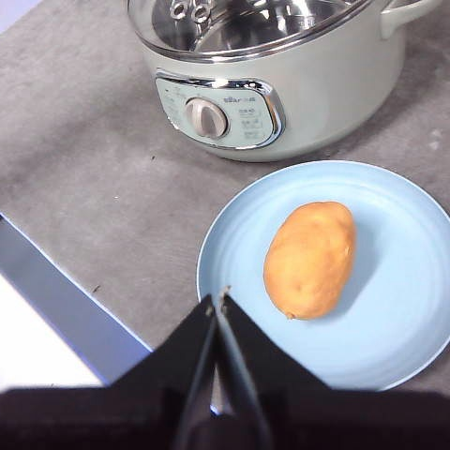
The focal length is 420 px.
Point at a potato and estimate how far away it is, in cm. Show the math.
Location: (310, 260)
Edge pixels: (285, 314), (336, 202)
Size in the image = √((336 − 285)² + (314 − 202)²) = 123 px
True size ≈ 9.3 cm
Distance = focal length × true size ÷ size in the image = 420 × 9.3 ÷ 123 = 31.8 cm
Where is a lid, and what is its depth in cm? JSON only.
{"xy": [257, 22], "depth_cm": 47.3}
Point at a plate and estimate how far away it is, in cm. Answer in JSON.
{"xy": [416, 310], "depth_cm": 30.8}
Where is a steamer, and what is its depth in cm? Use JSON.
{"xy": [332, 104], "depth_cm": 35.1}
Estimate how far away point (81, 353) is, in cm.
38.6
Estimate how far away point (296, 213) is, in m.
0.325
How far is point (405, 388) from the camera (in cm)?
28.8
